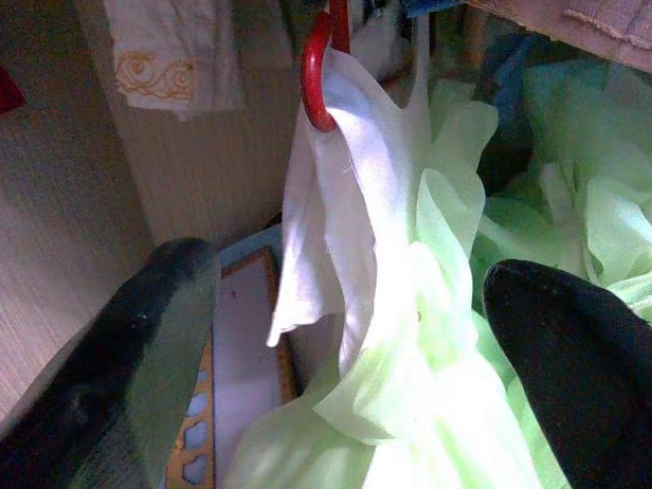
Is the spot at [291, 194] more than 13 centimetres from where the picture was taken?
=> Yep
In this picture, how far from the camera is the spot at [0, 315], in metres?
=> 0.322 metres
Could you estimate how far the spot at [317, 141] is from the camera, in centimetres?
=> 14.6 centimetres
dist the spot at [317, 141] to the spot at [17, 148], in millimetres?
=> 308 millimetres
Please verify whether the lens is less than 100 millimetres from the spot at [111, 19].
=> Nope
